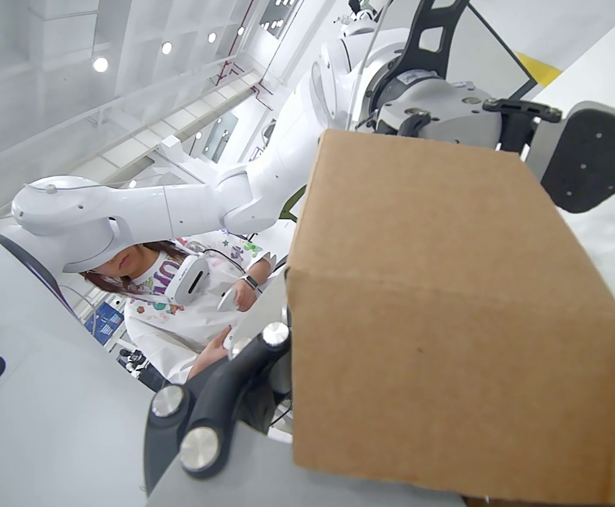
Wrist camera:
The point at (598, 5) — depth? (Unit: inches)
37.9 in.
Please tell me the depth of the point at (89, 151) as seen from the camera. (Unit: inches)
190.0 in.
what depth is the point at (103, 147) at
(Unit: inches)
193.9 in.
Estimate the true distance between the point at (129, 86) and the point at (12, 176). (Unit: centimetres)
232.8 cm.
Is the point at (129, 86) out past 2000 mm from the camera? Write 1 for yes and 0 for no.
1
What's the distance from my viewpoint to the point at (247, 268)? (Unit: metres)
0.961 m.
